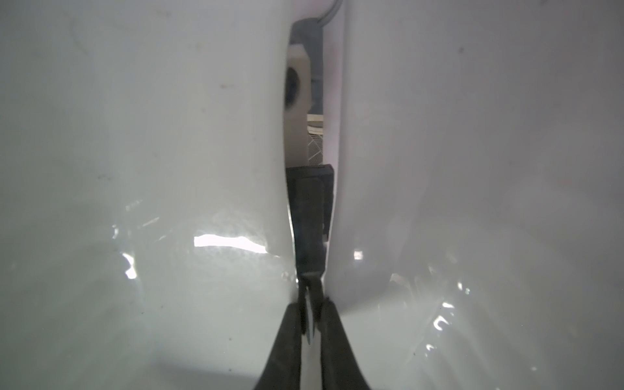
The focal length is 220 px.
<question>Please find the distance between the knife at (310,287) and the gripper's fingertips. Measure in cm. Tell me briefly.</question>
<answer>My estimate: 1.4 centimeters.</answer>
